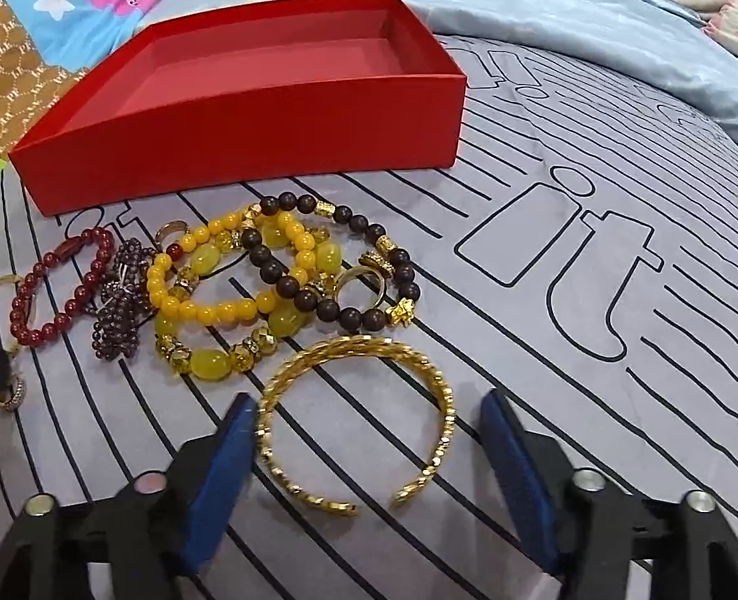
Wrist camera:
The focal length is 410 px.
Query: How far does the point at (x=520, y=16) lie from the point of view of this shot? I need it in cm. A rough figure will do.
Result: Depth: 32 centimetres.
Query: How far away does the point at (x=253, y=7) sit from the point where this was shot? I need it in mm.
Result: 300 millimetres from the camera.
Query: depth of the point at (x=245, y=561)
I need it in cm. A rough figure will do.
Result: 10 centimetres from the camera.
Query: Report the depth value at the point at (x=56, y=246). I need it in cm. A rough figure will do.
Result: Approximately 17 centimetres.
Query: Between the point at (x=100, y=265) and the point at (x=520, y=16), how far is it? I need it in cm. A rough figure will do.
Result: Just about 42 centimetres.
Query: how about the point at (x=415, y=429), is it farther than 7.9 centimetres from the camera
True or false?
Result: true
